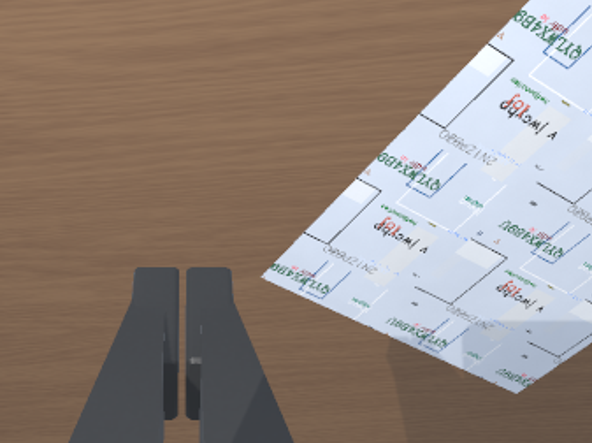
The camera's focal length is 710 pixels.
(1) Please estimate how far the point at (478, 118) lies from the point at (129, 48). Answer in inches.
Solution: 6.9 inches
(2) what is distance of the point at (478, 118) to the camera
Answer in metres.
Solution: 0.362 metres
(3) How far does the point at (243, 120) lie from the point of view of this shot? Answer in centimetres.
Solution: 34.6 centimetres
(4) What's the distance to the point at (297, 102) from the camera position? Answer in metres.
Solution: 0.343 metres
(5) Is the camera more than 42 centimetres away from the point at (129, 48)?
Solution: nope
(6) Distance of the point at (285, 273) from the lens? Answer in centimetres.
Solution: 42.2 centimetres
